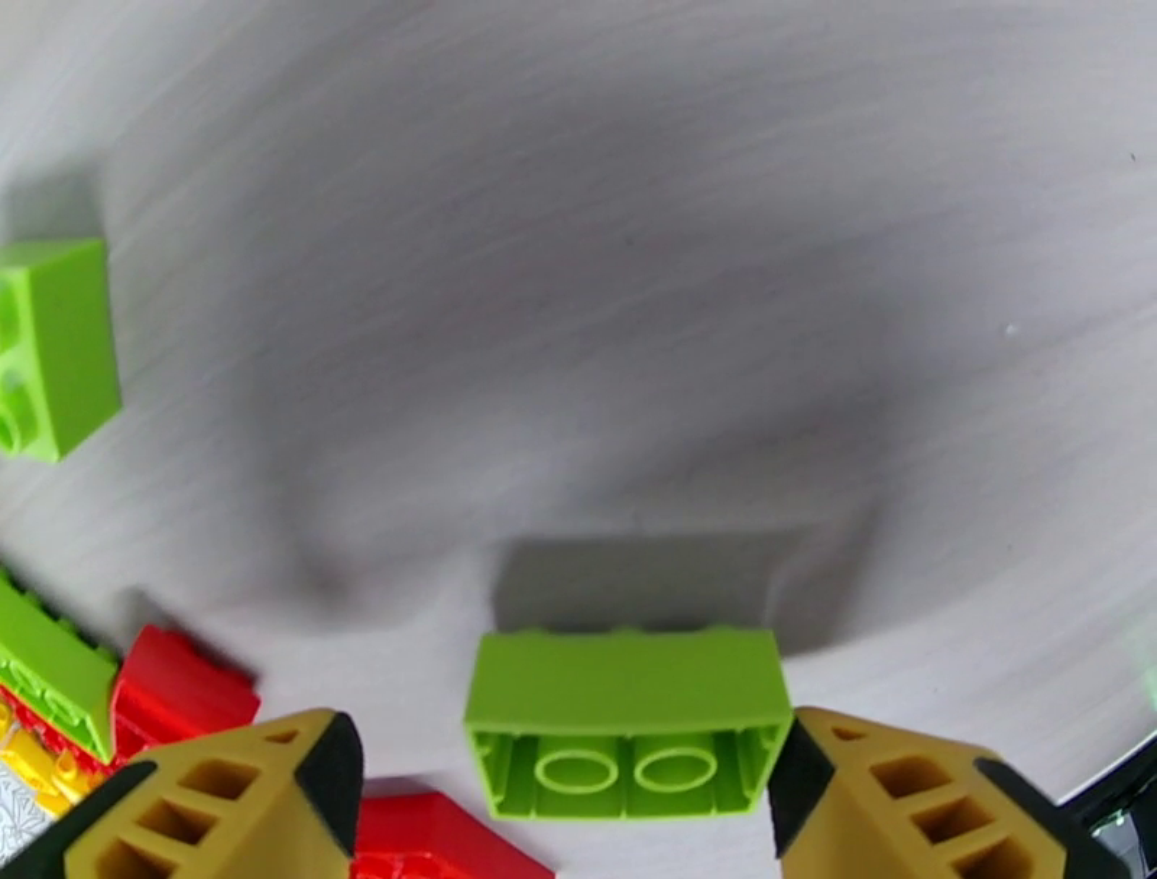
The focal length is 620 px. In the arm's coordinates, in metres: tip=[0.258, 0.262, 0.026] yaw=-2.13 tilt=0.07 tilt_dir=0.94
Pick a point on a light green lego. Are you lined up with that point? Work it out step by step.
Light green lego: at (621, 725)
Where the gripper would land: (588, 749)
Gap right in the picture ≈ 0.005 m
Gap up in the picture ≈ 0.015 m
Picture right, in the arm's axes = (cos(yaw), sin(yaw)) = (cos(-2.13), sin(-2.13)) = (-0.531, -0.848)
Picture up, in the arm's axes = (-sin(yaw), cos(yaw)) = (0.848, -0.531)
Move = gap right × picture right + gap up × picture up = 0.005 × (-0.531, -0.848) + 0.015 × (0.848, -0.531) = (0.010, -0.012) m
Goal = tip + move = (0.258, 0.262) + (0.010, -0.012) = (0.268, 0.250) m
Distance to move = √(0.010² + (-0.012)²) = 0.016 m
Lined up (within 0.02 m)? 0.016 < 0.02, so yes
